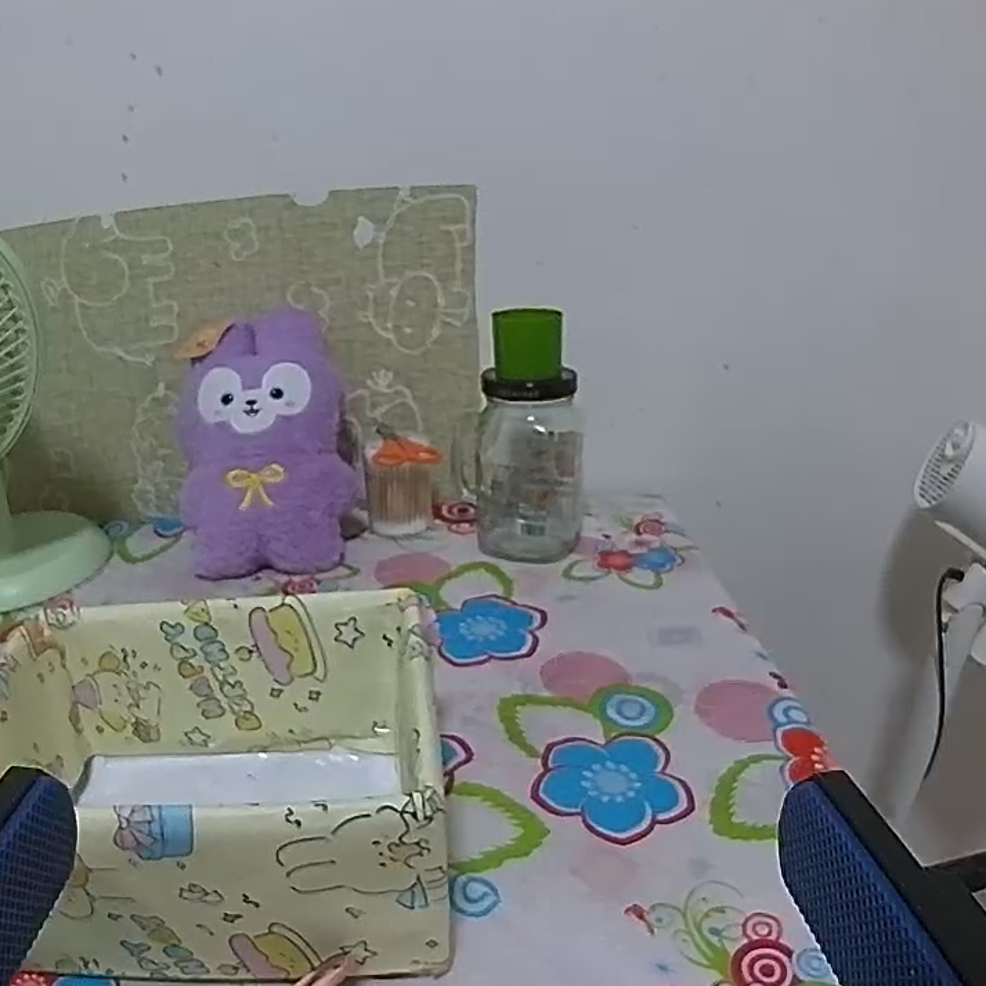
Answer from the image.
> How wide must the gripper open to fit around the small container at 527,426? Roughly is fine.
8 cm
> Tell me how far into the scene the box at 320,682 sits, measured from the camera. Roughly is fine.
41 cm
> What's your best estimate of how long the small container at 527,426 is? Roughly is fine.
19 cm
